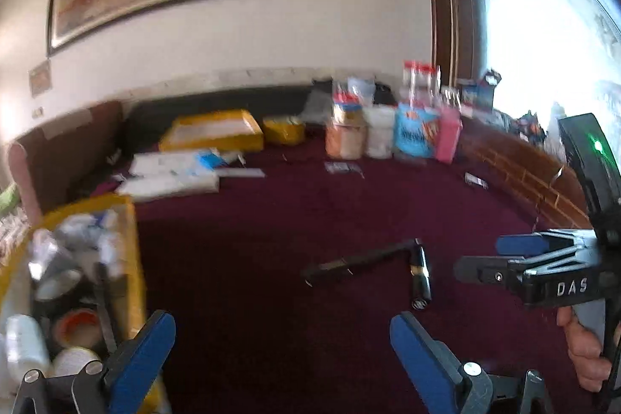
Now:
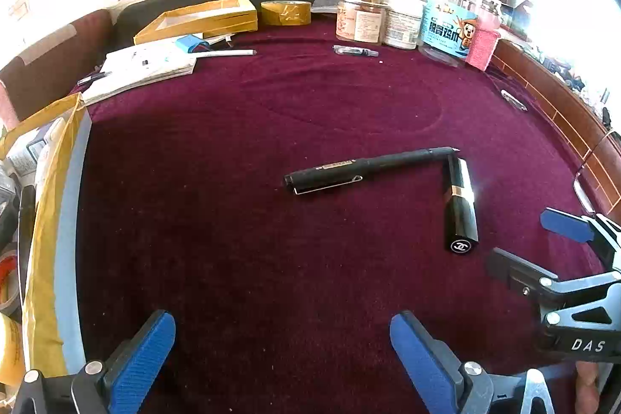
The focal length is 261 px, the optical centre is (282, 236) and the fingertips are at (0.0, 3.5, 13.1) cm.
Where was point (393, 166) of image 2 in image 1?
[373, 260]
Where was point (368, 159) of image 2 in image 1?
[356, 258]
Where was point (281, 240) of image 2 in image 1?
[301, 317]
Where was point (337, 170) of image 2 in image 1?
[336, 267]
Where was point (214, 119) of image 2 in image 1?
[242, 232]
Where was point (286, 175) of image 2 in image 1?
[302, 273]
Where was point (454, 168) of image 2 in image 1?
[416, 255]
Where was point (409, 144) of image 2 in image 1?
[385, 242]
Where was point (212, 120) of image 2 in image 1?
[240, 233]
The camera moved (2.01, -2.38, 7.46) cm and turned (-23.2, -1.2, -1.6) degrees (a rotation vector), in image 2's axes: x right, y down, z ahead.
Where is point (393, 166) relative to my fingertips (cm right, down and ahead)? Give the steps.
Match in image 1: (373, 260)
Lens distortion: too large to triangulate
Estimated depth ≈ 15.9 cm
Right of the camera ≈ 7.4 cm
Down from the camera ≈ -4.7 cm
Offset = (right, down, depth) - fingertips = (7.4, -4.7, 15.9) - (0.0, 3.5, 13.1) = (7.4, -8.2, 2.8) cm
If I closed now, would that point be between the fingertips? no
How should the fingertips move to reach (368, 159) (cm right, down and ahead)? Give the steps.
Match in image 1: (356, 258)
Lens distortion: small
Corrected for the turn = (356, 258) rotated by (23.2, 1.2, 1.6) degrees = (367, 151)
Disparity in y = 151 - 159 = -8 px, too small to triangulate
Estimated depth ≈ 15.6 cm
Right of the camera ≈ 5.5 cm
Down from the camera ≈ -5.0 cm
Offset = (right, down, depth) - fingertips = (5.5, -5.0, 15.6) - (0.0, 3.5, 13.1) = (5.5, -8.5, 2.5) cm
If I closed now, would that point be between the fingertips? no
